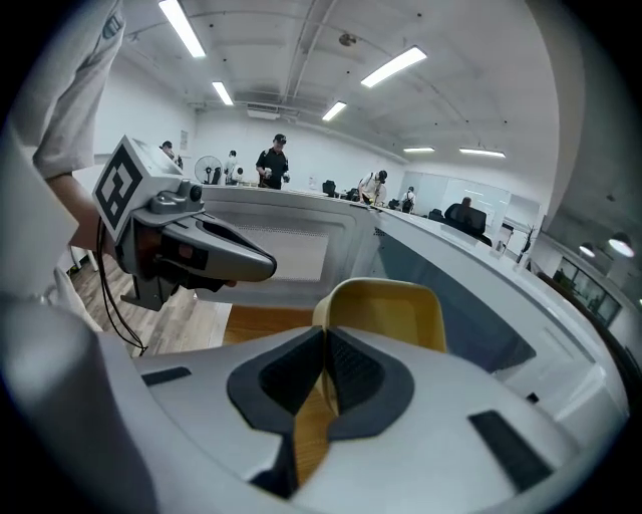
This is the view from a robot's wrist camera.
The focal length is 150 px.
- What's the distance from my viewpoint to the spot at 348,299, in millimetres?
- 150 mm
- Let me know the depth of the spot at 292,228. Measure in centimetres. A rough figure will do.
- 26 cm
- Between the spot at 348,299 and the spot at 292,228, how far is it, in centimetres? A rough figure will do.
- 16 cm
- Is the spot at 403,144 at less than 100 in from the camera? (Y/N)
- N
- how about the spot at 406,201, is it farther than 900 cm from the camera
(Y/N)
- N
